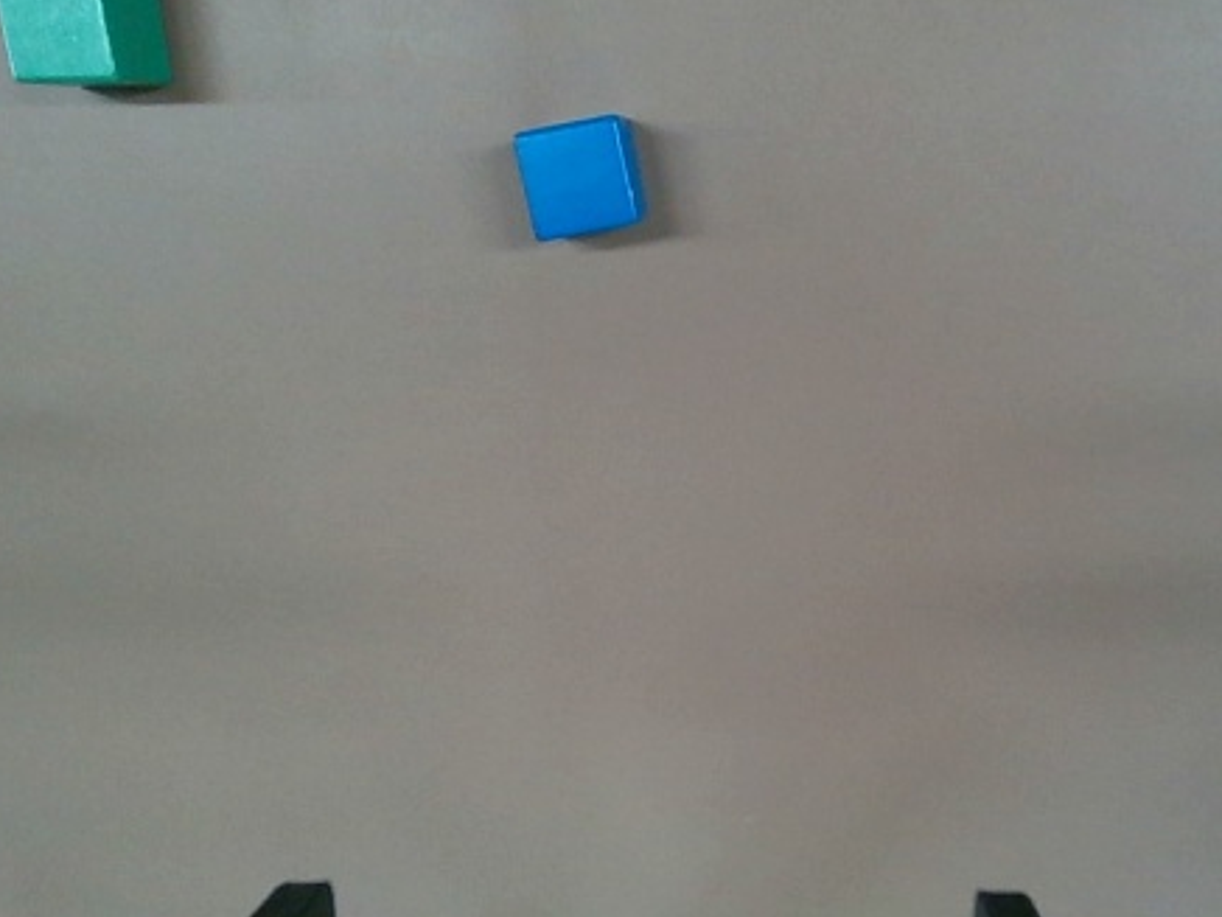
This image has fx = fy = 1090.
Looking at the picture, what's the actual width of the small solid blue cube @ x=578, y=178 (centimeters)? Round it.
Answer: About 5 cm.
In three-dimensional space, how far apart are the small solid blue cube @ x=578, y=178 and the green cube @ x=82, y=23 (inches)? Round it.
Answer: About 9 in.
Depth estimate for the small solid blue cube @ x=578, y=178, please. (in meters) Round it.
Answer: About 0.50 m.
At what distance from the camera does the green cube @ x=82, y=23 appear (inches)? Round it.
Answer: About 19 in.
